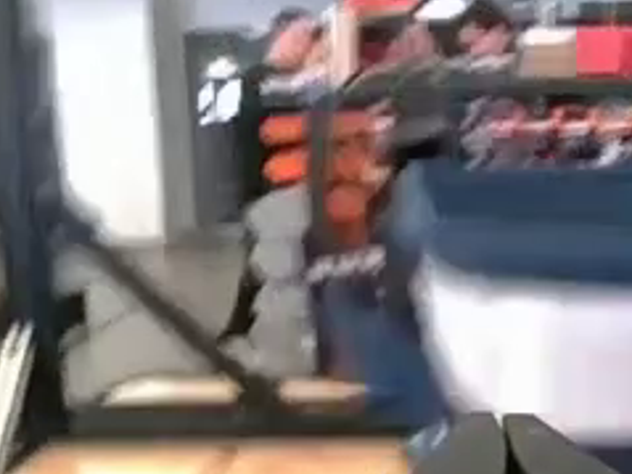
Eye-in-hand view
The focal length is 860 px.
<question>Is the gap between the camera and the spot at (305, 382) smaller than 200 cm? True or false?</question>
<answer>True</answer>
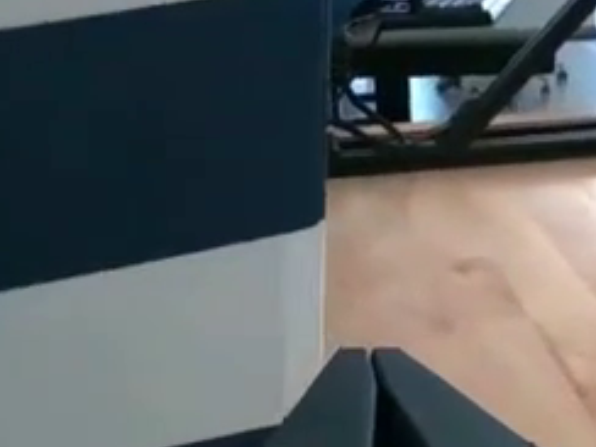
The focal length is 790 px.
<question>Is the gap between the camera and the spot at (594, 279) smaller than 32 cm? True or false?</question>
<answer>False</answer>
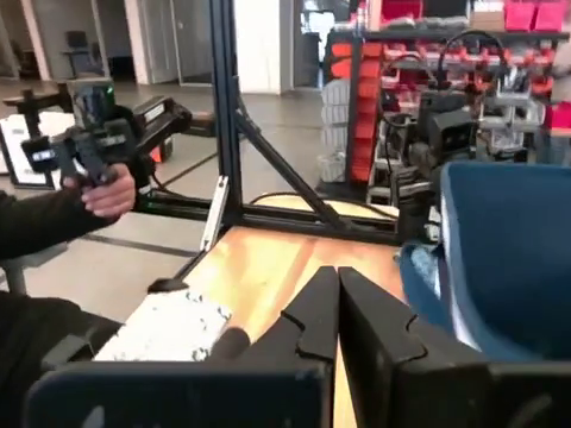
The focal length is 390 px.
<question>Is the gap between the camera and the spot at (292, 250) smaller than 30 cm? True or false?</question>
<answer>False</answer>
